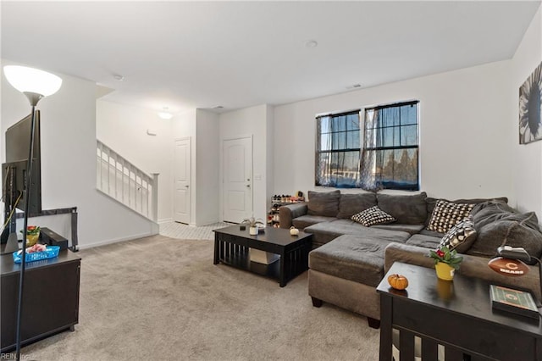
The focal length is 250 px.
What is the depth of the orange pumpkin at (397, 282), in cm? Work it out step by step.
Endpoints: (387, 281), (408, 281)
Actual size ≈ 10.3 cm
Apparent size = 408 − 387 = 21 px
Distance = focal length × actual size ÷ apparent size = 250 × 10.3 ÷ 21 = 122.6 cm
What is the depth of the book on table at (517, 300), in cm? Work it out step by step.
Endpoints: (489, 295), (537, 307)
Actual size ≈ 21.1 cm
Apparent size = √((537 − 489)² + (307 − 295)²) = 49 px
Distance = focal length × actual size ÷ apparent size = 250 × 21.1 ÷ 49 = 107.7 cm
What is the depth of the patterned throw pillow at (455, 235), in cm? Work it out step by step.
Endpoints: (438, 247), (471, 220)
Actual size ≈ 29.5 cm
Apparent size = √((471 − 438)² + (247 − 220)²) = 43 px
Distance = focal length × actual size ÷ apparent size = 250 × 29.5 ÷ 43 = 171.5 cm
